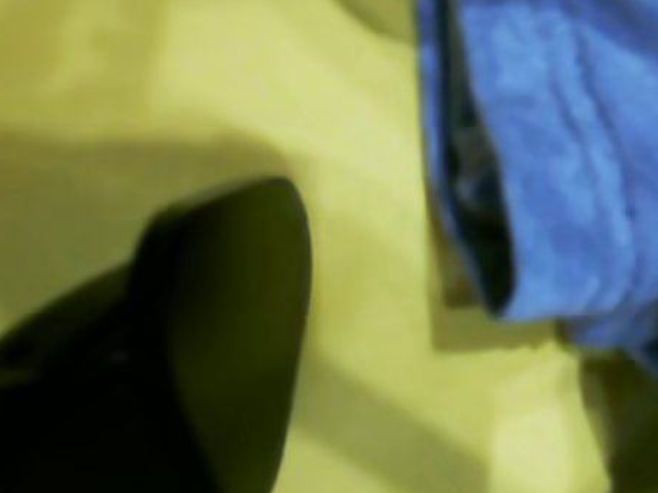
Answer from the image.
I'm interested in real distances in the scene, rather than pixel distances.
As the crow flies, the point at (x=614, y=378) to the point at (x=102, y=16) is 8.7 centimetres.
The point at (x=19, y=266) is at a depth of 11.7 centimetres.
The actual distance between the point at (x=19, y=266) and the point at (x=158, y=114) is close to 2.6 centimetres.
